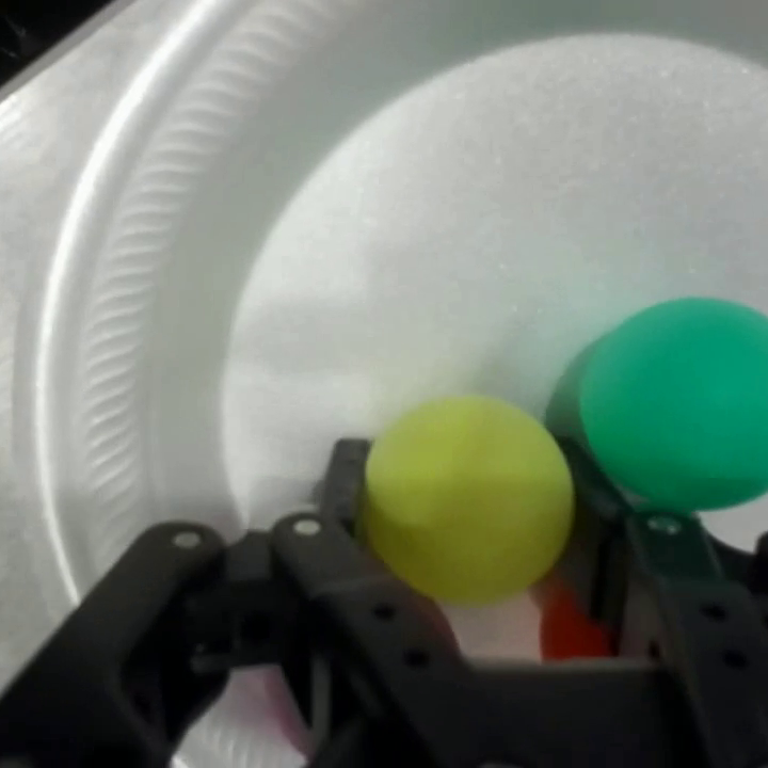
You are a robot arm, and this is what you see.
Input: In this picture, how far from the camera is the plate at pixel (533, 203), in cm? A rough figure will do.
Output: 16 cm from the camera.
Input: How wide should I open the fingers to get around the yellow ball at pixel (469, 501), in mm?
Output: It's about 39 mm across.
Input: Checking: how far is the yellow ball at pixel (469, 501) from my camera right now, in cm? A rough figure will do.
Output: Its depth is about 14 cm.
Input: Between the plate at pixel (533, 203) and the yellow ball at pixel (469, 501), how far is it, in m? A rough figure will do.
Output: Looks like 0.06 m.
